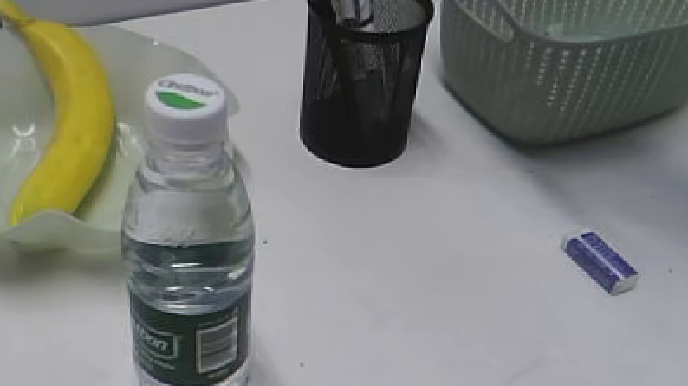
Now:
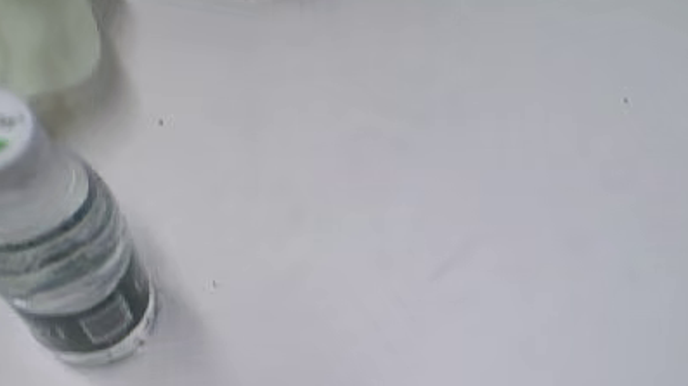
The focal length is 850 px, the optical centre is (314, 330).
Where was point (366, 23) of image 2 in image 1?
[446, 198]
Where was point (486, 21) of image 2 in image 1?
[548, 209]
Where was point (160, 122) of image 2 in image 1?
[265, 242]
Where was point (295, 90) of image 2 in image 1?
[384, 235]
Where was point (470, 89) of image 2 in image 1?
[536, 252]
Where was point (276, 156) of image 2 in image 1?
[364, 278]
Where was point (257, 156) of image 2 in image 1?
[347, 276]
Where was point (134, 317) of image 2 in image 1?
[236, 358]
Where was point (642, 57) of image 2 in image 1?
[685, 248]
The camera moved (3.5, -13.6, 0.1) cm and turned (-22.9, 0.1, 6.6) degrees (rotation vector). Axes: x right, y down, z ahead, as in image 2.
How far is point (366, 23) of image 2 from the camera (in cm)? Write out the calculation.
Match in image 1: (446, 198)
Lens distortion: small
With the camera's turn undone = (446, 198) rotated by (22.9, -0.1, -6.6) degrees = (426, -213)
Parallax in y = -213 − 23 = -236 px
Pixels from centre = -213 − 330 = -543 px
Depth = (focal length × move down − pixels from centre × move ahead) / parallax = (850 × (-13.6) − (-543) × 0.1) / (-236) = (-11560 − (-54.3)) / (-236) = -11505.7 / (-236) = 48.8 cm
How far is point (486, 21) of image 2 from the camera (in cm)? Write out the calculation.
Match in image 1: (548, 209)
Lens distortion: small
With the camera's turn undone = (548, 209) rotated by (22.9, -0.1, -6.6) degrees = (544, -213)
Parallax in y = -213 − 21 = -234 px
Pixels from centre = -213 − 330 = -543 px
Depth = (focal length × move down − pixels from centre × move ahead) / parallax = (850 × (-13.6) − (-543) × 0.1) / (-234) = (-11560 − (-54.3)) / (-234) = -11505.7 / (-234) = 49.2 cm
